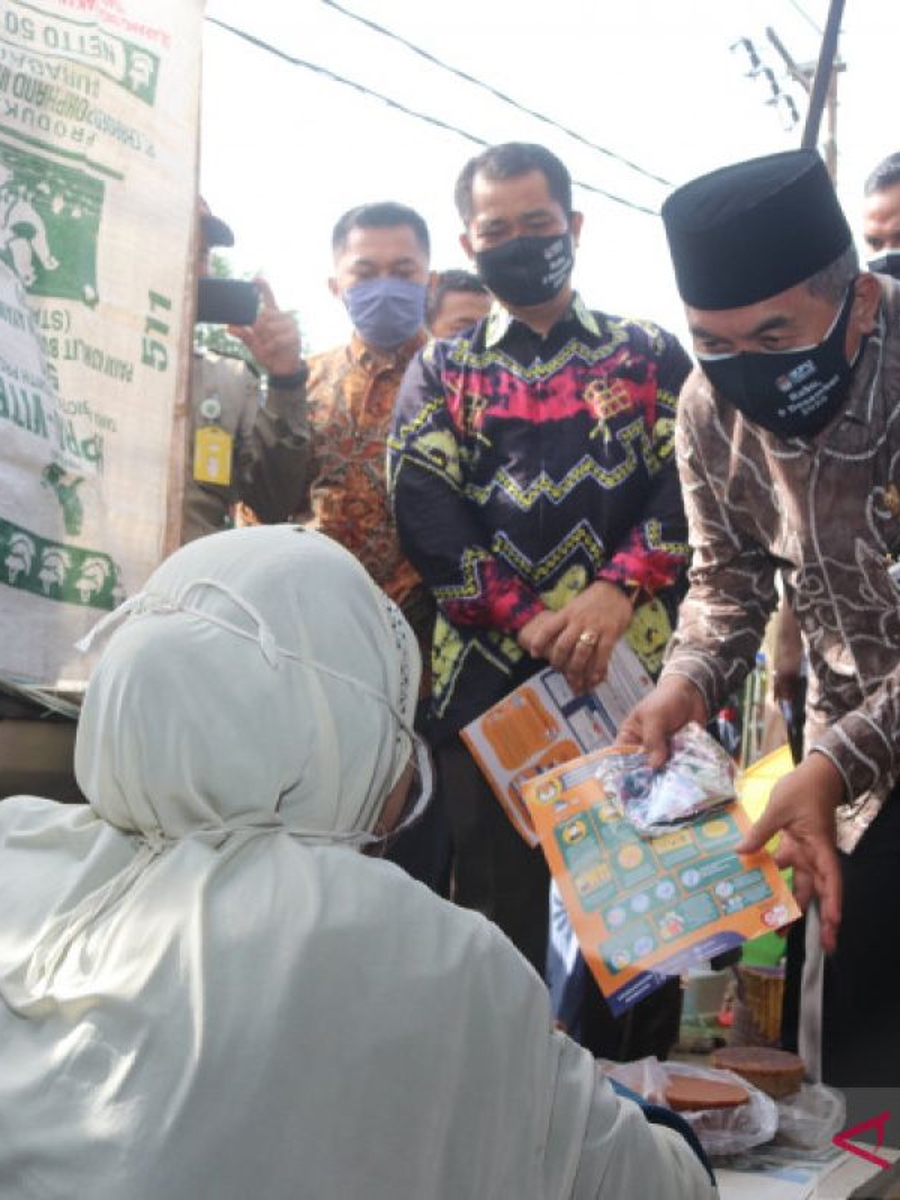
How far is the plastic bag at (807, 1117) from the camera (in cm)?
204.7
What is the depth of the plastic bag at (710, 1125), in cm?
193.0
